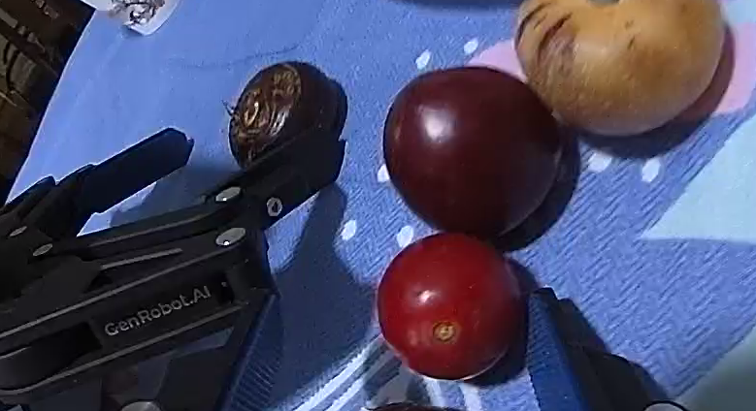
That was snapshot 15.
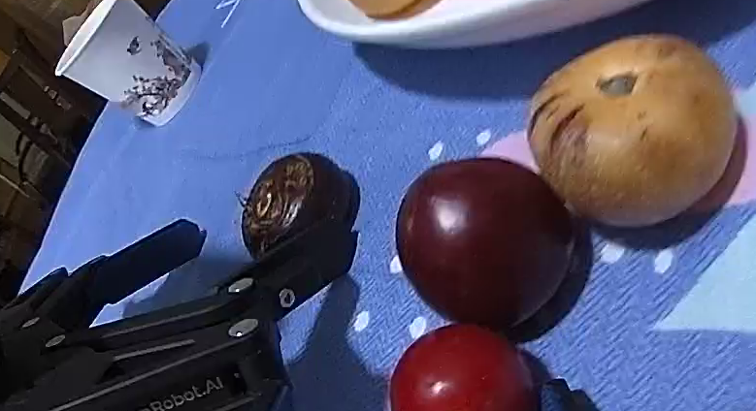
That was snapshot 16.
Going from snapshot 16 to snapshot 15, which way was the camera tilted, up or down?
down
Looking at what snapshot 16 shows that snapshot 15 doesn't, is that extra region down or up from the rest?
up
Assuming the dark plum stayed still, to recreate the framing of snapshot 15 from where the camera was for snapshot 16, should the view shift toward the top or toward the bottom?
toward the bottom
